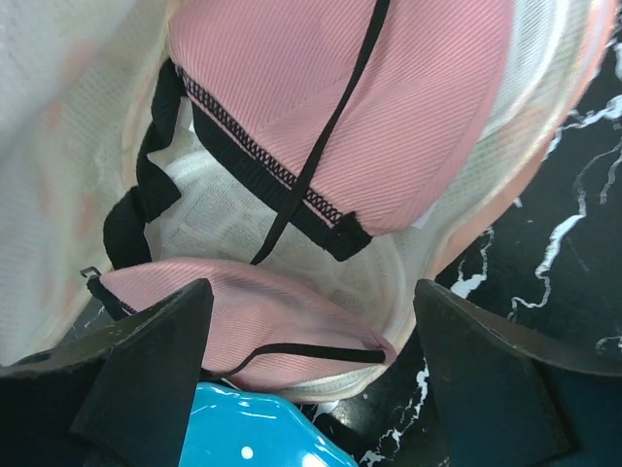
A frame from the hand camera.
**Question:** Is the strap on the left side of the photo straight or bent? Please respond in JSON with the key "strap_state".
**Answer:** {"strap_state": "bent"}

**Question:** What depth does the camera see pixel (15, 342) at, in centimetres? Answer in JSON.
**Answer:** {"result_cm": 16}

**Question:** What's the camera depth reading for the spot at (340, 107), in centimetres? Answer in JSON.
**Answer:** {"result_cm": 14}

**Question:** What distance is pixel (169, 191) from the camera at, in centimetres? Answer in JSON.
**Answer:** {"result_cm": 19}

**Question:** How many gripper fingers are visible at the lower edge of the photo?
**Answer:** Two gripper fingers are visible.

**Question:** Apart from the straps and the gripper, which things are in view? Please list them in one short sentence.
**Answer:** In view are pink fabric, pale mesh-like material, a shiny blue object and a dark surface with white veins.

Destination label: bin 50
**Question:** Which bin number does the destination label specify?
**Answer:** Bin 50.

